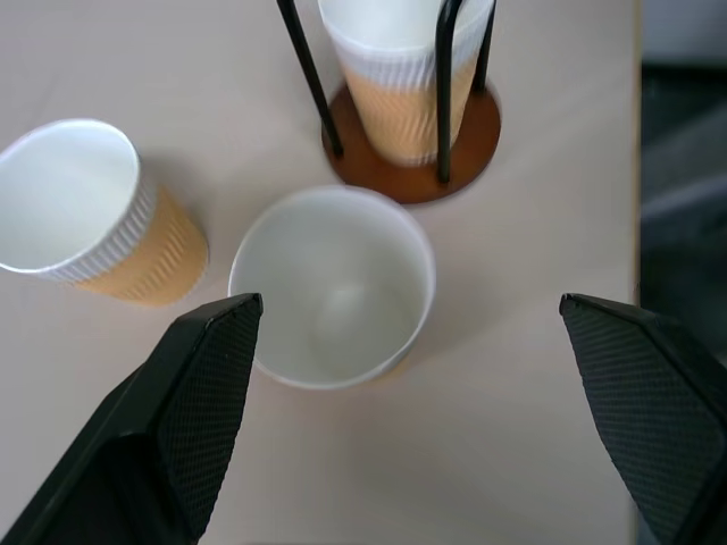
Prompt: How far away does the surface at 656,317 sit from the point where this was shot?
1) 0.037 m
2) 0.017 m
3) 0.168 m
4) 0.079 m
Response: 4

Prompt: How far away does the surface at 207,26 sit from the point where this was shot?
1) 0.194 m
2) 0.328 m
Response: 2

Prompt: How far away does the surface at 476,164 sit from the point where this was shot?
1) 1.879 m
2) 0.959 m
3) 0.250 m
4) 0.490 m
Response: 3

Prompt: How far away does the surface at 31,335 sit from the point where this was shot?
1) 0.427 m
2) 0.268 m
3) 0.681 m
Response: 2

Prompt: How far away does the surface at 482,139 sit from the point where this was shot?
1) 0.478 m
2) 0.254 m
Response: 2

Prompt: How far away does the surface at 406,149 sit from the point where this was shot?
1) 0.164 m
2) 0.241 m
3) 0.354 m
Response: 2

